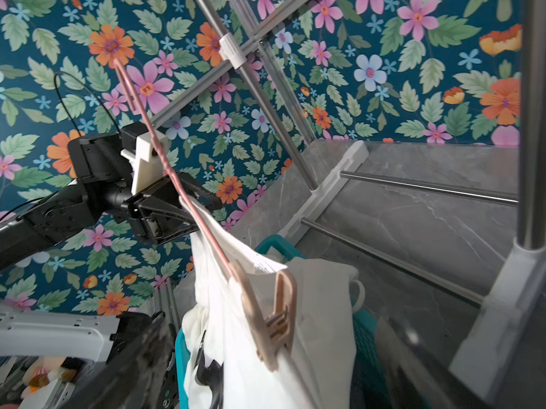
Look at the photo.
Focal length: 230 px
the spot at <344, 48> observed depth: 57 centimetres
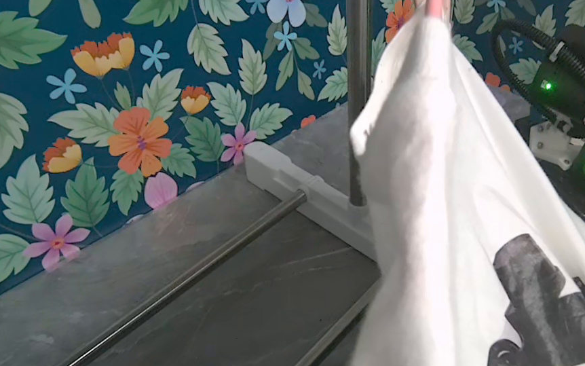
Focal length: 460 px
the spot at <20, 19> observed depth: 50 centimetres
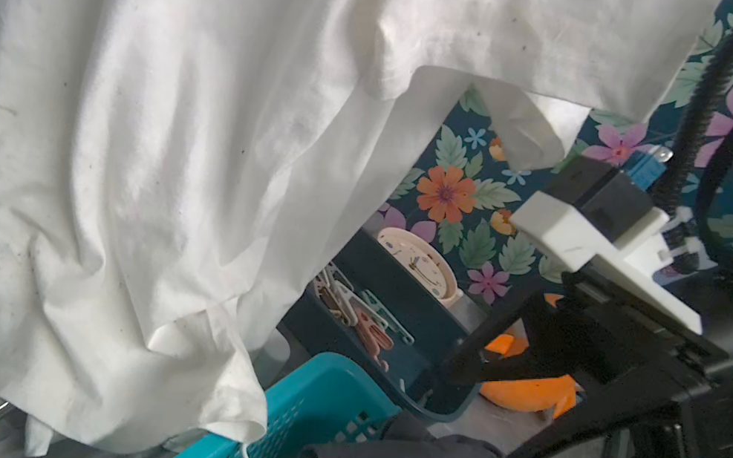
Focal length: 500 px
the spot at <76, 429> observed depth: 30 centimetres
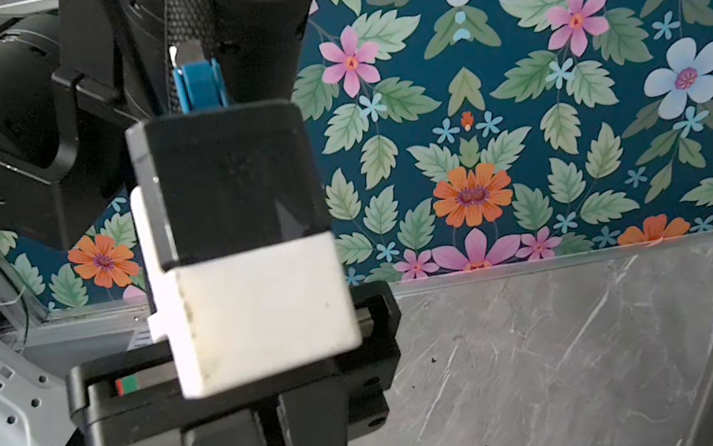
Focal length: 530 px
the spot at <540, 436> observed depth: 50 centimetres
